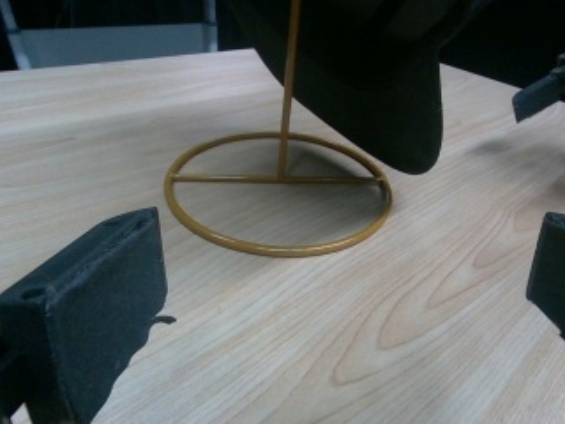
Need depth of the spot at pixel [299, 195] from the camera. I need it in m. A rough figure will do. 0.27 m
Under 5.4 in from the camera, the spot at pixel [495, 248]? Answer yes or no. No
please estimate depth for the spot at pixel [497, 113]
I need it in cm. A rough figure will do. 44 cm
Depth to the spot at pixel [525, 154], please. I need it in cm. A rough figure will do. 35 cm
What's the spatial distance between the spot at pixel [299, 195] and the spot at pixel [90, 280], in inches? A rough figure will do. 8 in
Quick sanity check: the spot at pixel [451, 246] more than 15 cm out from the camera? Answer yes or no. Yes
